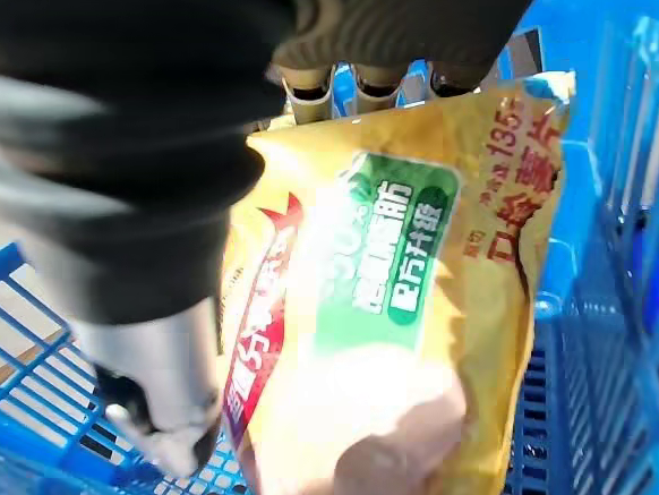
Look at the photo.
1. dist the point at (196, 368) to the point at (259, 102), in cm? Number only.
6
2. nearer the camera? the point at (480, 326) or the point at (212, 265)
point at (212, 265)
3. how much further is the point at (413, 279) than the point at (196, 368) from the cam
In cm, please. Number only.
2
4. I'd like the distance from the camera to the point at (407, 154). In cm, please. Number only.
11
